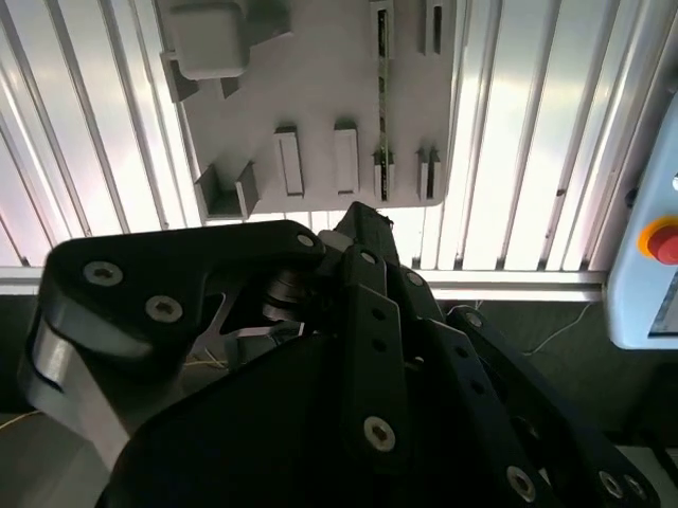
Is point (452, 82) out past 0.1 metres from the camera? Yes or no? yes
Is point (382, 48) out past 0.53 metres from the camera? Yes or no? no
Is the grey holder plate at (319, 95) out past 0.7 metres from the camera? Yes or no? no
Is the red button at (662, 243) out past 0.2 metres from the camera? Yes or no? yes
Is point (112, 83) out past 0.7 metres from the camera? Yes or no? no
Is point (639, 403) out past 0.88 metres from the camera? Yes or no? yes
